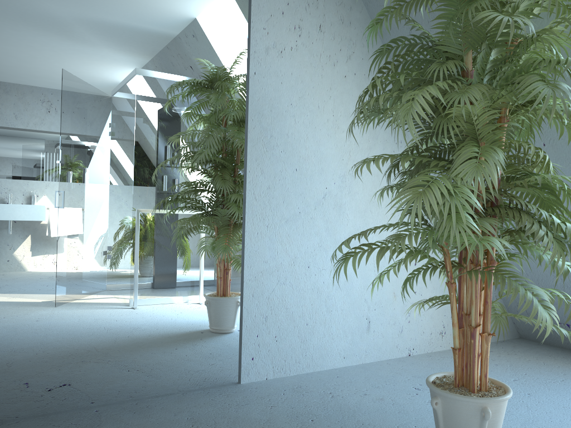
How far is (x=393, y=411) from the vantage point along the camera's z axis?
2.14 metres

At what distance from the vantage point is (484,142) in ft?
5.41

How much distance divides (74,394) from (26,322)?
0.37m

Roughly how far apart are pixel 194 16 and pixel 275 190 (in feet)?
2.99

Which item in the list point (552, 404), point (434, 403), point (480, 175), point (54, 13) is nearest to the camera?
point (480, 175)

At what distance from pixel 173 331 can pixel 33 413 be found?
631 millimetres

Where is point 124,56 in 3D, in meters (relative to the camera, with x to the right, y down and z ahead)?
(-0.70, -0.69, 2.15)

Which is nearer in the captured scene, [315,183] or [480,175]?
[480,175]

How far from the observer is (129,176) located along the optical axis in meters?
2.17

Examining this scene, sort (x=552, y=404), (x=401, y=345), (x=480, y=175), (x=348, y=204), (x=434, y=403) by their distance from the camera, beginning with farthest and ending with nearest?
(x=401, y=345)
(x=348, y=204)
(x=552, y=404)
(x=434, y=403)
(x=480, y=175)

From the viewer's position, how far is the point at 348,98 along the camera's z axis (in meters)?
2.76

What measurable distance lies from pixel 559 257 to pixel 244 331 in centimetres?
148

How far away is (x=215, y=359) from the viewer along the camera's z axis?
2384mm

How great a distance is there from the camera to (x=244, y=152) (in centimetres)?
245

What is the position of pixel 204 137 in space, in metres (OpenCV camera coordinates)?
(-0.38, -0.36, 2.35)

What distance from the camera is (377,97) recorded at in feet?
5.35

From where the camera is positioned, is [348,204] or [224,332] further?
[348,204]

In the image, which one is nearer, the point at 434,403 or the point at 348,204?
the point at 434,403

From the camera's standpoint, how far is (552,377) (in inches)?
105

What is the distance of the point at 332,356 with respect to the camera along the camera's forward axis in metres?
2.72

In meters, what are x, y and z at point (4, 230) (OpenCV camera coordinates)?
(-1.09, 0.06, 1.92)

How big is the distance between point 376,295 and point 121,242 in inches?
58.5

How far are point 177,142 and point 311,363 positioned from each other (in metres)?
1.35
